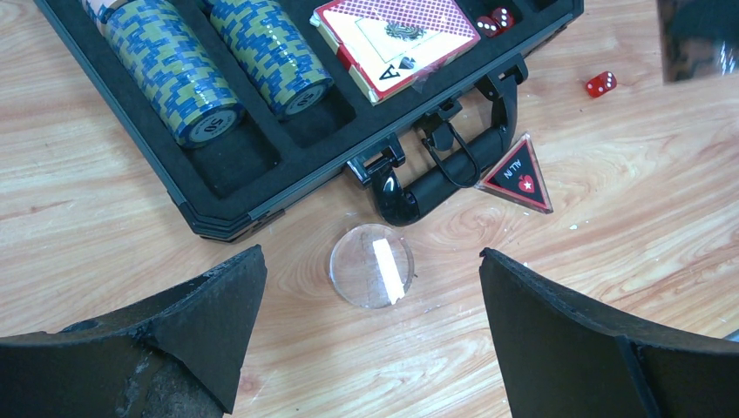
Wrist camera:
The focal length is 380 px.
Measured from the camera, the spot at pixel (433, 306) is 26.8 centimetres away.
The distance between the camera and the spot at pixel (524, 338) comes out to 10.7 centimetres.
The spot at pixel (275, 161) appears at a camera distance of 22.5 centimetres.
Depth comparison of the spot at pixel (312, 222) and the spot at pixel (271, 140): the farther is the spot at pixel (312, 222).
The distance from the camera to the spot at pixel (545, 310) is 9.4 centimetres.
